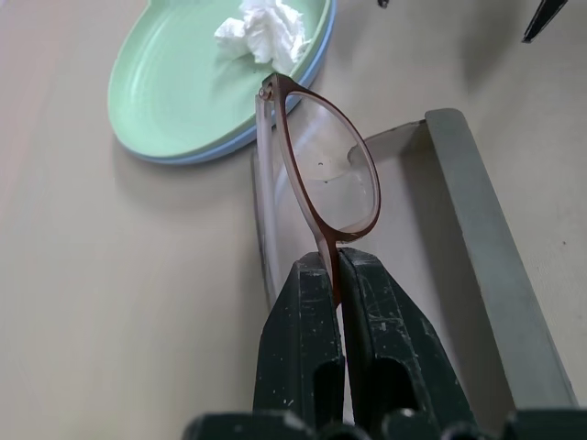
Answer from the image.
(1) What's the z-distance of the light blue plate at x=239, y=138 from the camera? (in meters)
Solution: 0.222
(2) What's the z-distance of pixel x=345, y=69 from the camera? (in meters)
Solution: 0.221
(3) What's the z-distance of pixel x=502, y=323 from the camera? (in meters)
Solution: 0.133
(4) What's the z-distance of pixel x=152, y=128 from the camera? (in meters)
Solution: 0.273
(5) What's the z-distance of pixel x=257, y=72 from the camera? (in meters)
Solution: 0.249
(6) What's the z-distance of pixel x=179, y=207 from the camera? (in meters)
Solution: 0.244
